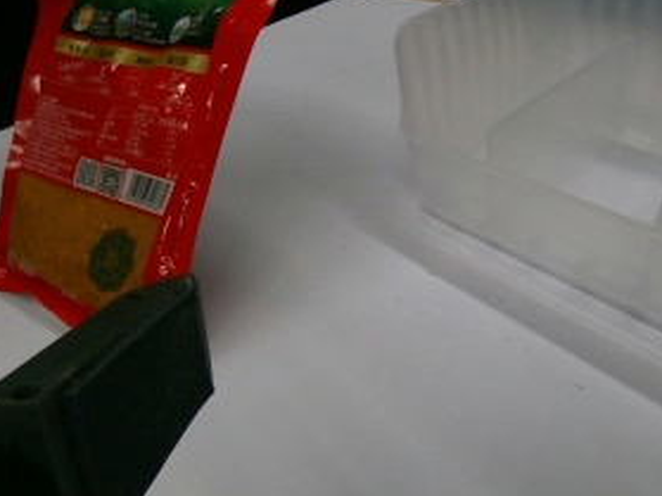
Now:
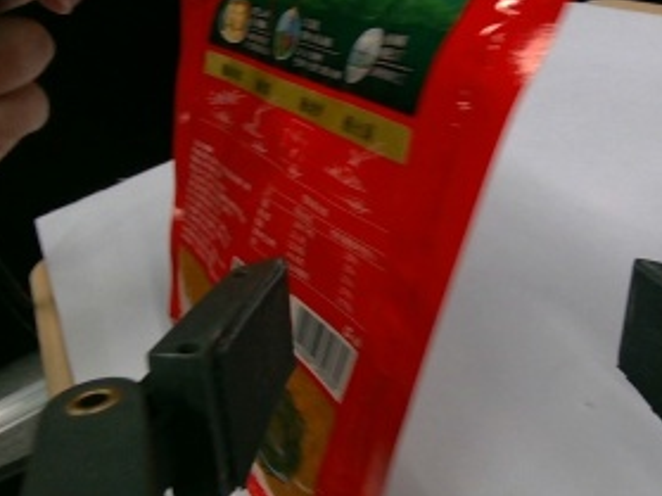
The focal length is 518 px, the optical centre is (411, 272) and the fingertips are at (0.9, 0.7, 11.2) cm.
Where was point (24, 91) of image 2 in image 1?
out of view
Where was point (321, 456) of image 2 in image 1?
[148, 255]
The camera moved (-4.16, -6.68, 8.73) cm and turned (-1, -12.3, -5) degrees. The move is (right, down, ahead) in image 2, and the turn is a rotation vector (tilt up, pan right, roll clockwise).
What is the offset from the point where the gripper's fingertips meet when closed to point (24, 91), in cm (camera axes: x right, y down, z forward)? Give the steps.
Same point in image 1: out of view, so can't triangulate
Estimated depth ≈ 20.1 cm
Right of the camera ≈ -15.2 cm
Down from the camera ≈ -7.1 cm
From the fingertips = (right, down, depth) − fingertips = (-15.2, -7.1, 20.1) − (0.9, 0.7, 11.2) = (-16.1, -7.8, 8.9) cm
Between the fingers? no
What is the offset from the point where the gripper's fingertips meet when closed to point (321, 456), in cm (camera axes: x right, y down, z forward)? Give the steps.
Same point in image 1: (148, 255)
Lens distortion: small
Without the rotation = (148, 255) rotated by (1, 12.3, 5) degrees = (278, 231)
Parallax in y = 231 − 456 = -225 px
Pixels from centre = 231 − 272 = -41 px
Depth = (focal length × move down − pixels from centre × move ahead) / parallax = (518 × (-6.68) − (-41) × 8.73) / (-225) = (-3460.24 − (-357.93)) / (-225) = -3102.31 / (-225) = 13.8 cm
Right of the camera = (x − centre x) × depth / focal length = (321 − 411) × 13.8 / 518 = -2.4 cm
Down from the camera = (y − centre y) × depth / focal length = (456 − 272) × 13.8 / 518 = 4.9 cm
From the fingertips = (right, down, depth) − fingertips = (-2.4, 4.9, 13.8) − (0.9, 0.7, 11.2) = (-3.3, 4.2, 2.6) cm
Between the fingers? no
